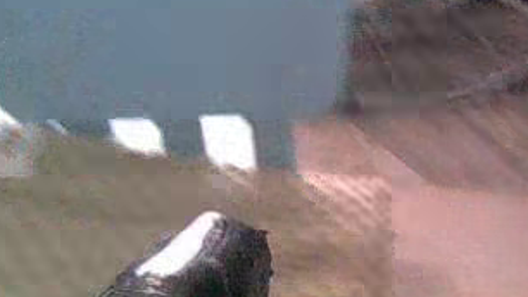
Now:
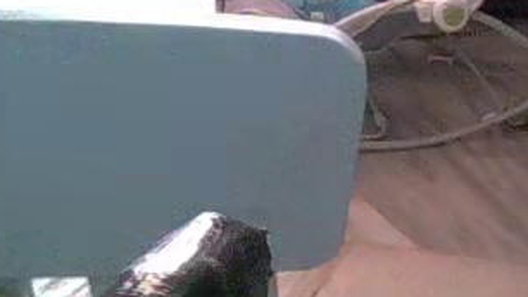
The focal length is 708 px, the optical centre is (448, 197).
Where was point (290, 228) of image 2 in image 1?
[300, 83]
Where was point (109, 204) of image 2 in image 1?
[168, 63]
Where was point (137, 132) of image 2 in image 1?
[187, 4]
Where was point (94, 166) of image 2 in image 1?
[157, 32]
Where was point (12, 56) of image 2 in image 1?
out of view
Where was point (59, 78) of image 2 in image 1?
out of view
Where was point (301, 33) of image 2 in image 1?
out of view
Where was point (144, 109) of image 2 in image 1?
out of view
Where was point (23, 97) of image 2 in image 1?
out of view
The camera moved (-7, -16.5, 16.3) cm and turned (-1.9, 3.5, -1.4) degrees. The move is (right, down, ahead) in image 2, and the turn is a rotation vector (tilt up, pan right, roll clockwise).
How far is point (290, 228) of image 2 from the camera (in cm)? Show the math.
In image 1: (300, 83)
Lens distortion: small
Corrected for the turn = (300, 83) rotated by (1.9, -3.5, 1.4) degrees = (256, 53)
Disparity in y = 53 - 228 = -175 px
Pixels from centre = 53 - 197 = -144 px
Depth = (focal length × move down - pixels from centre × move ahead) / disparity = (708 × (-16.5) - (-144) × 16.3) / (-175) = (-11682 - (-2347.2)) / (-175) = -9334.8 / (-175) = 53.3 cm
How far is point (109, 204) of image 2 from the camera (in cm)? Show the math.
In image 1: (168, 63)
Lens distortion: small
Corrected for the turn = (168, 63) rotated by (1.9, -3.5, 1.4) degrees = (118, 27)
Disparity in y = 27 - 204 = -177 px
Pixels from centre = 27 - 197 = -170 px
Depth = (focal length × move down - pixels from centre × move ahead) / disparity = (708 × (-16.5) - (-170) × 16.3) / (-177) = (-11682 - (-2771)) / (-177) = -8911 / (-177) = 50.3 cm
